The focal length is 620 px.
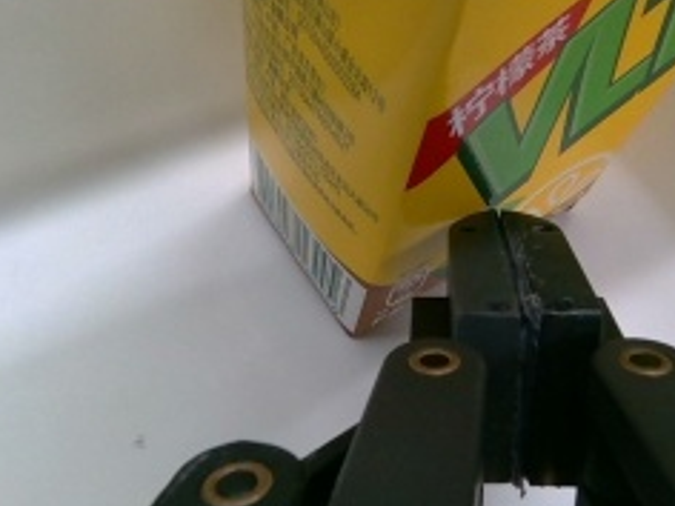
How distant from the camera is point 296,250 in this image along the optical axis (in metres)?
0.126

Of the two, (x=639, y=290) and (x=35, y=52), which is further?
(x=639, y=290)

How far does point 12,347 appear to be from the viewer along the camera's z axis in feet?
0.401

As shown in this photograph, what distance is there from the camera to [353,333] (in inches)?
4.78

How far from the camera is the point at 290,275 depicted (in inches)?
5.14

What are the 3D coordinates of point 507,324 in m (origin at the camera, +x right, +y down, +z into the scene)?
(0.021, 0.009, 0.074)

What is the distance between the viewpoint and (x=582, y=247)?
0.139 m

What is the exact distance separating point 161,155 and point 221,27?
0.101 ft

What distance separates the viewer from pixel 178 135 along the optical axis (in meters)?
0.138

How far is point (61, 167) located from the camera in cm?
13.0

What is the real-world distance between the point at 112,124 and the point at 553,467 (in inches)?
4.01

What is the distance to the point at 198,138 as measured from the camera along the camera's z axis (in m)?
0.140

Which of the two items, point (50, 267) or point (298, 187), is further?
point (50, 267)

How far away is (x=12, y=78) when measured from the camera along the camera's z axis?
0.112 metres

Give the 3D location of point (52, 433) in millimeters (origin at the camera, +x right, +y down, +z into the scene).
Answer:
(-48, 31, 116)

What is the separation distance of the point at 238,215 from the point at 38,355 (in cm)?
4.5

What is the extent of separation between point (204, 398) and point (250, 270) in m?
0.027

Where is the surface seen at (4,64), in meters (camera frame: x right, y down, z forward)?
(-0.053, -0.030, 0.109)

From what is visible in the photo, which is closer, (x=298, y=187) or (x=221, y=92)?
(x=298, y=187)

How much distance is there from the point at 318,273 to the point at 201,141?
0.139 ft
